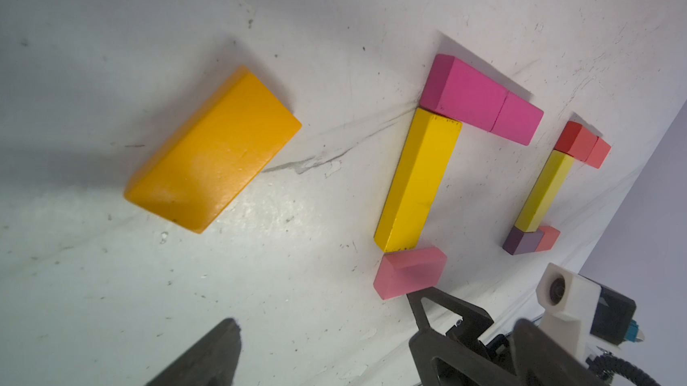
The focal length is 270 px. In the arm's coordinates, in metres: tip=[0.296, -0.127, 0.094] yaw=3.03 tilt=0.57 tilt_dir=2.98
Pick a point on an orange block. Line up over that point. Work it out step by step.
Orange block: at (213, 151)
Spot straight below the gripper: (305, 218)
Offset right in the picture ≈ -0.034 m
Offset up in the picture ≈ 0.052 m
Picture right, in the arm's axes = (cos(yaw), sin(yaw)) = (cos(3.03), sin(3.03)) = (-0.994, 0.111)
Picture up, in the arm's axes = (-sin(yaw), cos(yaw)) = (-0.111, -0.994)
Move = offset right * picture right + offset up * picture up = -0.034 * (-0.994, 0.111) + 0.052 * (-0.111, -0.994) = (0.028, -0.055) m
Target = tip + move = (0.296, -0.127) + (0.028, -0.055) = (0.324, -0.182) m
Distance to move = sqrt(0.028^2 + (-0.055)^2) = 0.062 m
Already lined up (within 0.02 m)? 0.062 >= 0.02, so no
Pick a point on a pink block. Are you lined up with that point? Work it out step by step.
Pink block: at (410, 273)
Spot straight below the gripper: (305, 218)
Offset right in the picture ≈ 0.068 m
Offset up in the picture ≈ -0.067 m
Picture right, in the arm's axes = (cos(yaw), sin(yaw)) = (cos(3.03), sin(3.03)) = (-0.994, 0.111)
Picture up, in the arm's axes = (-sin(yaw), cos(yaw)) = (-0.111, -0.994)
Move = offset right * picture right + offset up * picture up = 0.068 * (-0.994, 0.111) + (-0.067) * (-0.111, -0.994) = (-0.060, 0.074) m
Target = tip + move = (0.296, -0.127) + (-0.060, 0.074) = (0.236, -0.053) m
Distance to move = sqrt((-0.060)^2 + 0.074^2) = 0.095 m
Lined up (within 0.02 m)? 0.095 >= 0.02, so no
